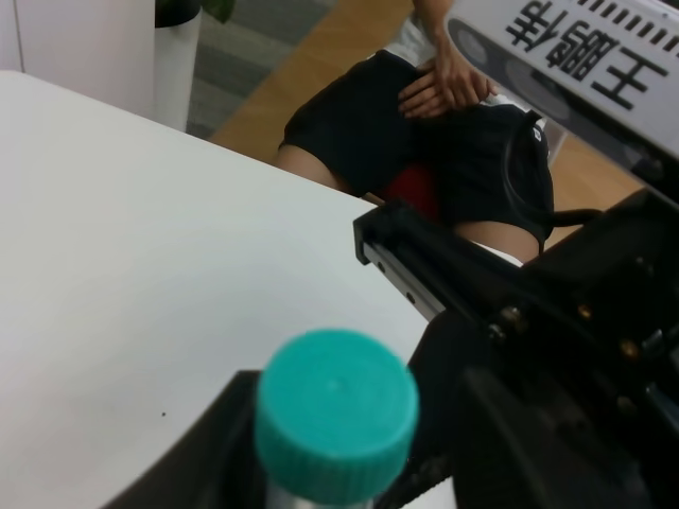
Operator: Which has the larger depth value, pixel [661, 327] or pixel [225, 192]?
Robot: pixel [225, 192]
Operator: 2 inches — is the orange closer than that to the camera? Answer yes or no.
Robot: not in frame
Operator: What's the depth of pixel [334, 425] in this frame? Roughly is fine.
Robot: around 3 inches
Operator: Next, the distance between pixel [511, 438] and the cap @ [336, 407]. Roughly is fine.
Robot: around 1 inch
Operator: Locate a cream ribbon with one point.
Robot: cream ribbon not found
